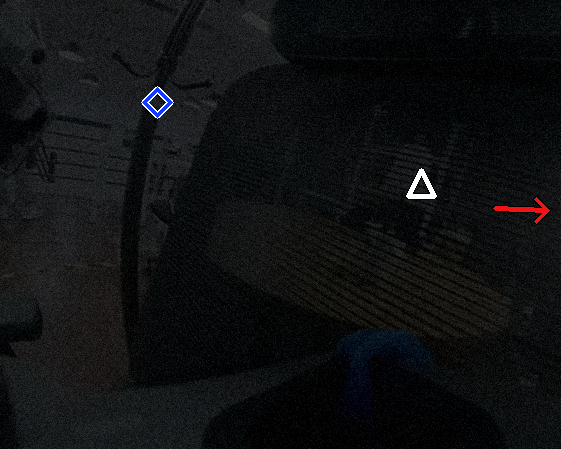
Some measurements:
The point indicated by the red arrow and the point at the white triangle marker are 8 centimeters apart.
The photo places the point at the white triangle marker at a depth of 14 centimeters.
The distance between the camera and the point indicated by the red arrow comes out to 8 centimeters.
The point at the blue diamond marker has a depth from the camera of 54 centimeters.
